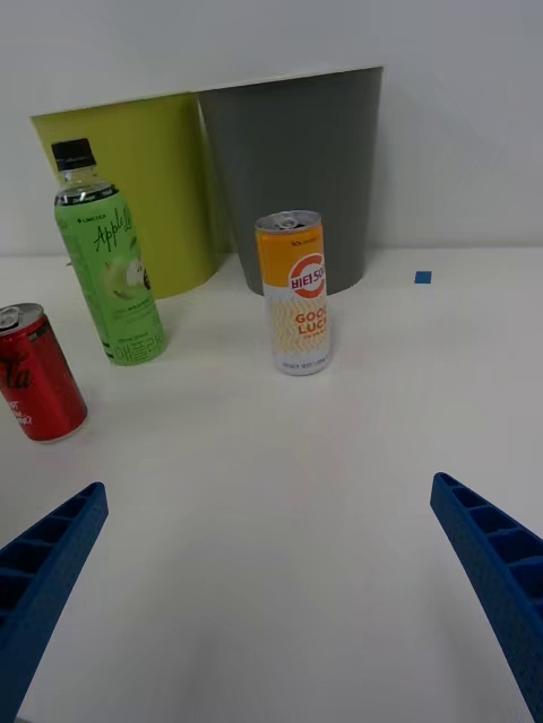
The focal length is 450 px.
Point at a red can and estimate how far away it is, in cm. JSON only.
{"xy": [37, 372], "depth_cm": 33.1}
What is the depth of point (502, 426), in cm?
31.8
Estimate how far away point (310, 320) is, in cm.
36.9
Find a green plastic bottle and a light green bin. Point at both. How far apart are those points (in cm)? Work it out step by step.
Green plastic bottle: pixel (110, 270), depth ≈ 39.6 cm
Light green bin: pixel (146, 171), depth ≈ 49.5 cm
Offset in the image plane ≈ 13.3 cm
Depth offset = 49.5 − 39.6 = 9.9 cm
Total distance = √(offset in the image plane² + depth offset²) = √(13.3² + 9.9²) = 16.6 cm
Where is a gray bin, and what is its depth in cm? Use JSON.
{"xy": [306, 148], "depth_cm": 43.0}
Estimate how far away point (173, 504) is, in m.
0.296
